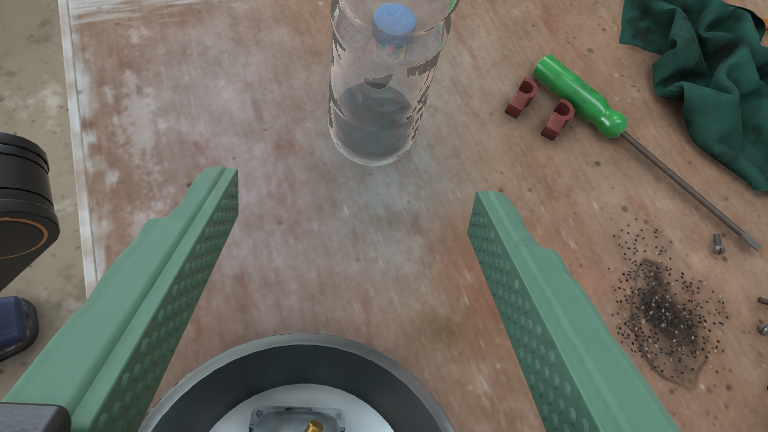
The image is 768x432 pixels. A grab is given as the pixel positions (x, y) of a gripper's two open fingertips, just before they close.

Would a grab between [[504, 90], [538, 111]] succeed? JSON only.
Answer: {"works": true}

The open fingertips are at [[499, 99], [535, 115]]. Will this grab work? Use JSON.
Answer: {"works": true}

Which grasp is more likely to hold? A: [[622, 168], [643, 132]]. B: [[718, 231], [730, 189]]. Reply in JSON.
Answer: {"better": "A", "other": "off_balance"}

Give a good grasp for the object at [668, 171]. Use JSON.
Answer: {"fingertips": [[628, 163], [648, 144]]}

